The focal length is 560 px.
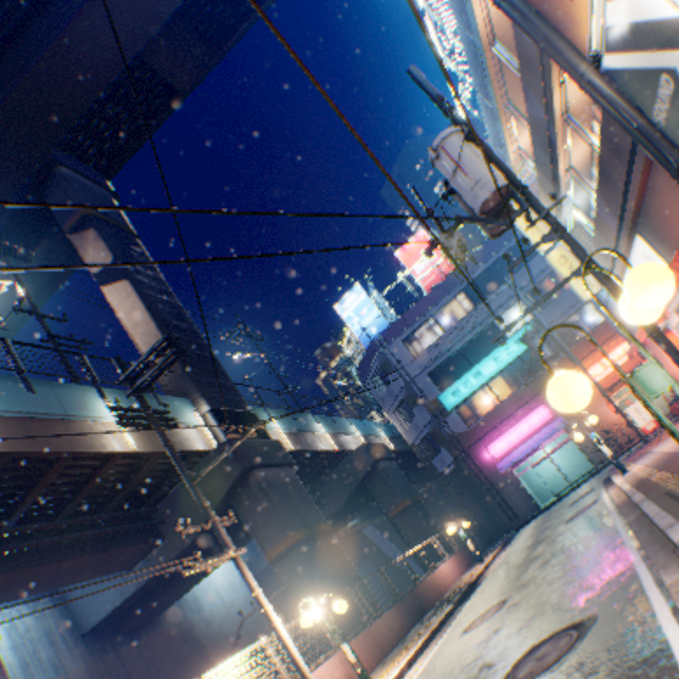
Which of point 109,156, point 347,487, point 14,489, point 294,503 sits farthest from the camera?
point 347,487

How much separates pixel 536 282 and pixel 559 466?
487 inches

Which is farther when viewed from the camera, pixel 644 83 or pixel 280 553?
pixel 280 553

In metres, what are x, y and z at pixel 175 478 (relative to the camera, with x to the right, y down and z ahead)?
(-6.14, 5.45, 21.57)

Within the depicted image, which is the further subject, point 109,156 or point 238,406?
point 109,156

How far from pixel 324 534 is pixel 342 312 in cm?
2343

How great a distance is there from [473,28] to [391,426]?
106 feet

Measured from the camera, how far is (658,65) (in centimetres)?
863

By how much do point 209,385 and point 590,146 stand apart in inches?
630

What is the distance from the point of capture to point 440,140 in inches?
439

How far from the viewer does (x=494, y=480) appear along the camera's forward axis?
3423 cm

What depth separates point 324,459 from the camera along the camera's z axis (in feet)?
104

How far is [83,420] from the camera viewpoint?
665 inches

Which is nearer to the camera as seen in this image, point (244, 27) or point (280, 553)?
point (280, 553)

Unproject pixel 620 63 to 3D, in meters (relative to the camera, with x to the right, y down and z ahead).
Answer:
(4.75, -4.54, 9.60)

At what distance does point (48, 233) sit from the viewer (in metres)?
28.3

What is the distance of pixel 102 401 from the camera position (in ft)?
59.7

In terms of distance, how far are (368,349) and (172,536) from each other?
2187 centimetres

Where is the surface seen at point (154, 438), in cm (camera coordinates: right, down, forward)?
(-599, 340, 1889)

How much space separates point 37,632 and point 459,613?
15.7 m

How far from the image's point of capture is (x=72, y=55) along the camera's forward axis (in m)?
24.0

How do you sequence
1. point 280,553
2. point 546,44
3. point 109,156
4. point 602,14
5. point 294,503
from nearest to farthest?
point 602,14 < point 546,44 < point 280,553 < point 294,503 < point 109,156

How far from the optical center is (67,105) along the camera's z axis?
82.9 feet
